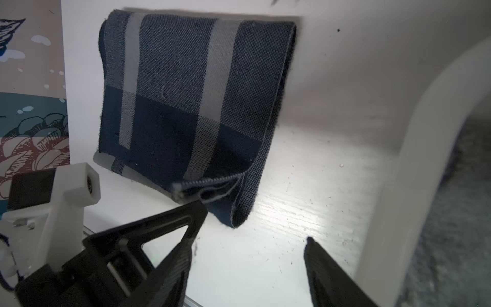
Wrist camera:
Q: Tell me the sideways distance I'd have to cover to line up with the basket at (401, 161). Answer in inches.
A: Right 5.3 inches.
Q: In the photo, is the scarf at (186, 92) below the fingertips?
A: No.
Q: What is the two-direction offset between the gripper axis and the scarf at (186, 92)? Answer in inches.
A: Left 2.9 inches, up 2.1 inches.
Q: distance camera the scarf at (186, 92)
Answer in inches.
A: 8.2 inches.
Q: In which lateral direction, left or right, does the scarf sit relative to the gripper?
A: Left.
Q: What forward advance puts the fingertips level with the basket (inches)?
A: 2.7 inches.
